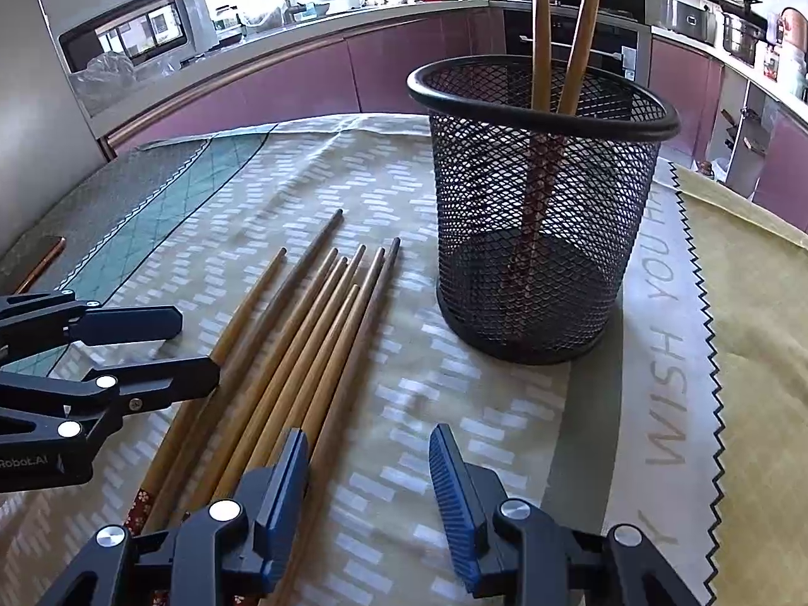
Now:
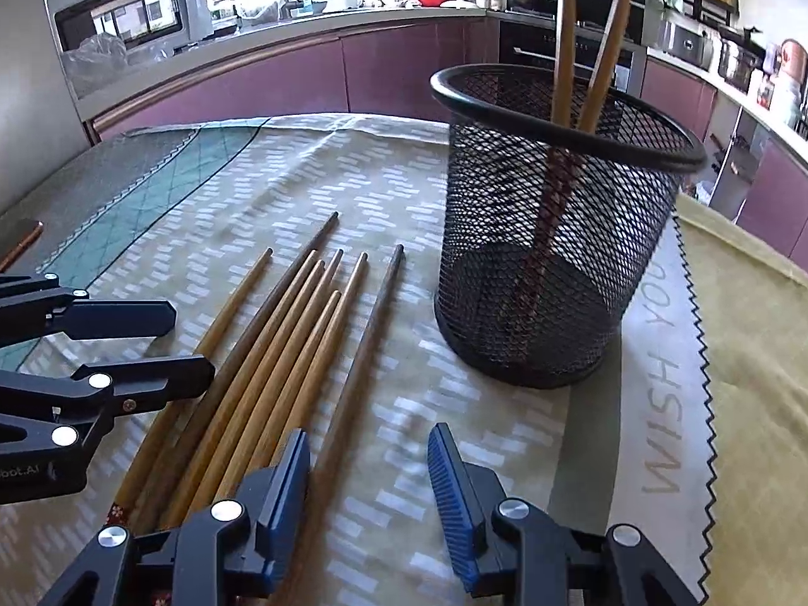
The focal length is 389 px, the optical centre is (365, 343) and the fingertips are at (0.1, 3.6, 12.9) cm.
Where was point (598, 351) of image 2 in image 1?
[598, 326]
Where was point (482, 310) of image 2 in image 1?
[477, 293]
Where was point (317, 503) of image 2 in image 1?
[325, 480]
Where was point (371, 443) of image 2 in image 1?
[376, 423]
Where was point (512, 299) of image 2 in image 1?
[506, 282]
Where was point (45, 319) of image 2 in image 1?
[63, 330]
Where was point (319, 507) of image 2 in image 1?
[326, 483]
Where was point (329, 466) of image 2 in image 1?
[334, 448]
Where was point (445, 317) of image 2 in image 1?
[446, 301]
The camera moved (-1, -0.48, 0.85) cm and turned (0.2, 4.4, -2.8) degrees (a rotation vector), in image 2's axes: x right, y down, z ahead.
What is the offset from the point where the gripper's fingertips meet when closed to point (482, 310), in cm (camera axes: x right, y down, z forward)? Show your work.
Match in image 1: (477, 293)
Lens distortion: small
Without the rotation = (477, 293) rotated by (-0.2, -4.4, 2.8) degrees = (447, 300)
Disparity in x = 447 − 482 = -35 px
Pixels from centre = 447 − 365 = 82 px
Depth = (focal length × move right − pixels from centre × move ahead) ÷ disparity = (389 × (-1) − 82 × 0.85) ÷ (-35) = (-389 − 69.7) ÷ (-35) = -458.7 ÷ (-35) = 13.1 cm
Right of the camera ≈ 4.1 cm
Down from the camera ≈ -1.1 cm
From the fingertips = (right, down, depth) − fingertips = (4.1, -1.1, 13.1) − (0.1, 3.6, 12.9) = (4.0, -4.7, 0.2) cm
Between the fingers? no
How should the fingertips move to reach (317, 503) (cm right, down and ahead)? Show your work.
Match in image 1: (325, 480)
Lens distortion: small
Without the rotation = (325, 480) rotated by (-0.2, -4.4, 2.8) degrees = (288, 480)
Disparity in x = 288 − 317 = -29 px
Pixels from centre = 288 − 365 = -77 px
Depth = (focal length × move right − pixels from centre × move ahead) ÷ disparity = (389 × (-1) − (-77) × 0.85) ÷ (-29) = (-389 − (-65.45)) ÷ (-29) = -323.55 ÷ (-29) = 11.2 cm
Right of the camera ≈ -1.5 cm
Down from the camera ≈ 4.9 cm
From the fingertips = (right, down, depth) − fingertips = (-1.5, 4.9, 11.2) − (0.1, 3.6, 12.9) = (-1.6, 1.3, -1.7) cm
Between the fingers? yes
